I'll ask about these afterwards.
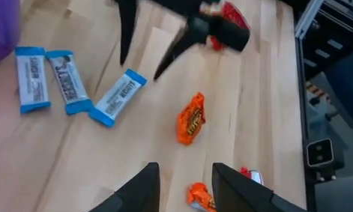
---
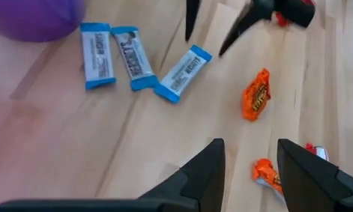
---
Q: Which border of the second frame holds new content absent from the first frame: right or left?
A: Left.
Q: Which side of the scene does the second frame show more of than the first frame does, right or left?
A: Left.
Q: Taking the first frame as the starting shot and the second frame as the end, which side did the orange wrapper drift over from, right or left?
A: Left.
